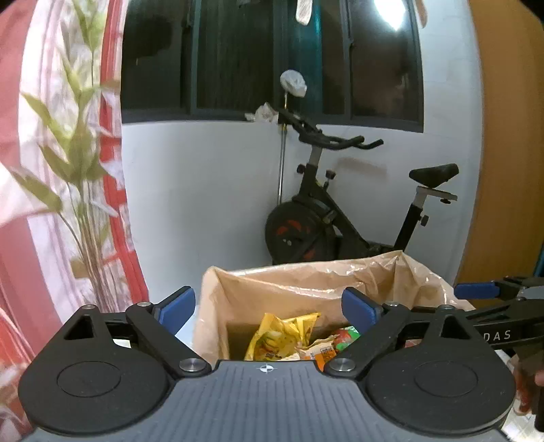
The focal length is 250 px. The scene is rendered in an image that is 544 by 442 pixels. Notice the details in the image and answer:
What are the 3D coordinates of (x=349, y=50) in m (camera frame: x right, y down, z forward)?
(0.532, -1.179, 1.302)

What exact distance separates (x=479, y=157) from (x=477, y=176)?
0.10 meters

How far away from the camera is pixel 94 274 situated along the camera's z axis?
0.51 meters

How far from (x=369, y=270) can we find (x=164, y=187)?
0.98 metres

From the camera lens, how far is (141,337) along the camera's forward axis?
72 millimetres

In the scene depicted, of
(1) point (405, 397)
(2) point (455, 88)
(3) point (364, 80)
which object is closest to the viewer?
(1) point (405, 397)

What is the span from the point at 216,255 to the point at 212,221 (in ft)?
0.67

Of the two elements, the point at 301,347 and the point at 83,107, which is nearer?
the point at 301,347

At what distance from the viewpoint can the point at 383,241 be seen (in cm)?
140.0

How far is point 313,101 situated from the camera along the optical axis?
1633 millimetres

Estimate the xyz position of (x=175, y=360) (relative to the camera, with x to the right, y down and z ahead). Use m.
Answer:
(-0.026, 0.036, 0.060)

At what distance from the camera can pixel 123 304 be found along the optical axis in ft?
2.06

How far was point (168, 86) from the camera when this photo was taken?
1122 millimetres

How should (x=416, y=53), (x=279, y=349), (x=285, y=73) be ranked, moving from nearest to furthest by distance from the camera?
(x=279, y=349), (x=416, y=53), (x=285, y=73)

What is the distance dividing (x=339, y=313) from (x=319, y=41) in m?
1.89

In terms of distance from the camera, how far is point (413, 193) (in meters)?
1.22

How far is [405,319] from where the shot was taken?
0.08 metres

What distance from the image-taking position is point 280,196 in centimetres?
173.0

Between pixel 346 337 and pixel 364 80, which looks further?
pixel 364 80

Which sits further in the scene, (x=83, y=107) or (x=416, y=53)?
(x=416, y=53)

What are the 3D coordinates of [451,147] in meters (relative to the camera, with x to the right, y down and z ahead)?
(0.947, -0.428, 1.014)

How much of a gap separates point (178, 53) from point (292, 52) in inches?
36.22

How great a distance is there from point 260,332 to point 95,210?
50.4cm
